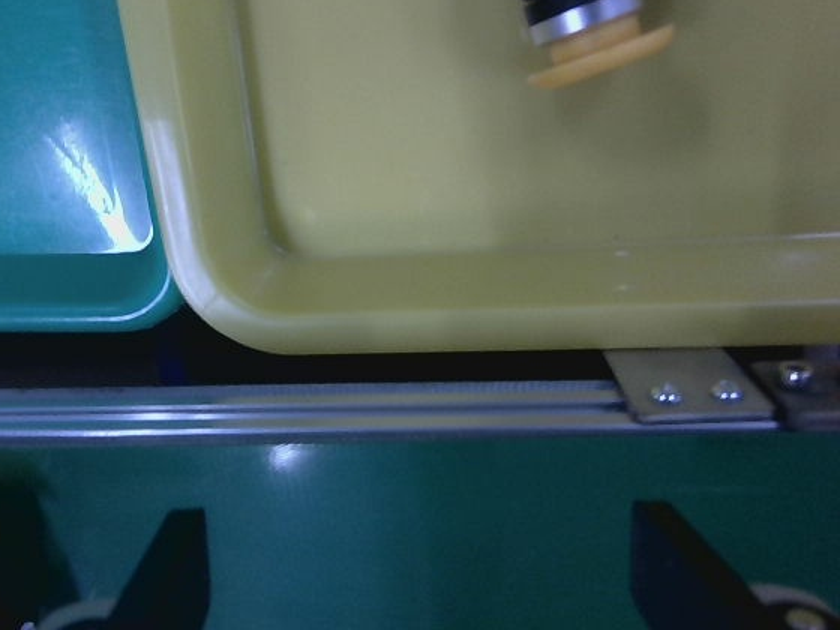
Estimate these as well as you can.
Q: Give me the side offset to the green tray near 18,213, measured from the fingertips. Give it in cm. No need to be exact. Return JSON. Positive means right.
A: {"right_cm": -14}
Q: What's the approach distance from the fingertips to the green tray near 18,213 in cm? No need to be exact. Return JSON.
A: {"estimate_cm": 10}
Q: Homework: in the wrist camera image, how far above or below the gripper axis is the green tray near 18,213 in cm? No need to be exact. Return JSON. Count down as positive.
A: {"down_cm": -7}
